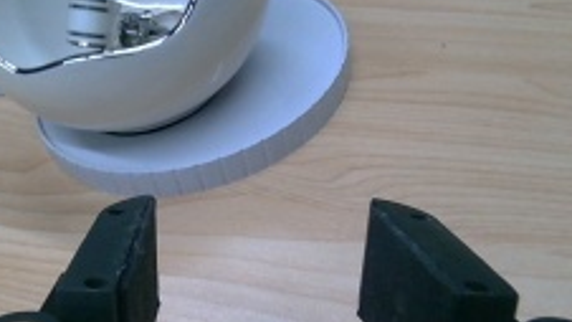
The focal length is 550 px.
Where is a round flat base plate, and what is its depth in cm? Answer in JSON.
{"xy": [277, 82], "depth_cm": 25.9}
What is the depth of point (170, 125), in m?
0.257
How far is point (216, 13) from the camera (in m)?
0.203
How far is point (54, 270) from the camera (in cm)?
23.4
